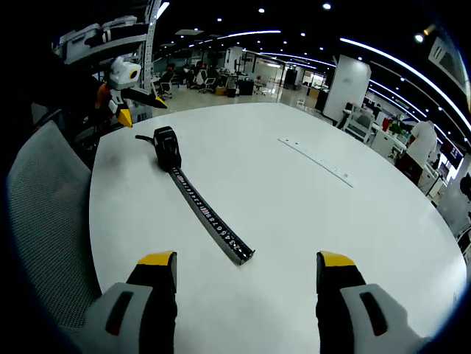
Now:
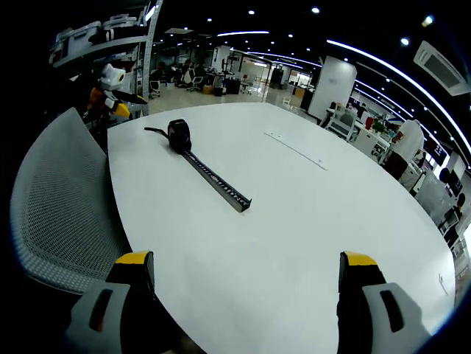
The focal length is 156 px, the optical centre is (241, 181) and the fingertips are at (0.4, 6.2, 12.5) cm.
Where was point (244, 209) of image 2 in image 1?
[244, 261]
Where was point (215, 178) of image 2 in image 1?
[207, 211]
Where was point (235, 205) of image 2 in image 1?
[230, 255]
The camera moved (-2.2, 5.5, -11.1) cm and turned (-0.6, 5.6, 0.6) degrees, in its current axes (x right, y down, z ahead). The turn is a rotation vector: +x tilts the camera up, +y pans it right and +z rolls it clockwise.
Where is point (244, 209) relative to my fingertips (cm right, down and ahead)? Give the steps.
Same point in image 1: (244, 261)
Lens distortion: too large to triangulate
Estimated depth ≈ 31.0 cm
Right of the camera = (x − centre x) × depth / focal length = (244 − 241) × 31.0 / 156 = 0.6 cm
Down from the camera = (y − centre y) × depth / focal length = (209 − 181) × 31.0 / 156 = 5.6 cm
From the fingertips = (right, down, depth) − fingertips = (0.6, 5.6, 31.0) − (0.4, 6.2, 12.5) = (0.2, -0.6, 18.5) cm
If I closed now, would that point be between the fingertips? no
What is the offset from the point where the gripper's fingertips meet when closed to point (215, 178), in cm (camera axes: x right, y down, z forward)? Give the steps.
Same point in image 1: (207, 211)
Lens distortion: small
Without the rotation = (207, 211) rotated by (0.6, -5.6, -0.6) degrees = (191, 211)
Disparity in y = 211 − 178 = 33 px
Pixels from centre = 211 − 181 = 30 px
Depth = (focal length × move down − pixels from centre × move ahead) / disparity = (156 × 5.5 − 30 × (-11.1)) / 33 = (858 − (-333)) / 33 = 1191 / 33 = 36.1 cm
Right of the camera ≈ -5.9 cm
Down from the camera ≈ -0.8 cm
From the fingertips = (right, down, depth) − fingertips = (-5.9, -0.8, 36.1) − (0.4, 6.2, 12.5) = (-6.3, -7.0, 23.6) cm
If I closed now, would that point be between the fingertips? no
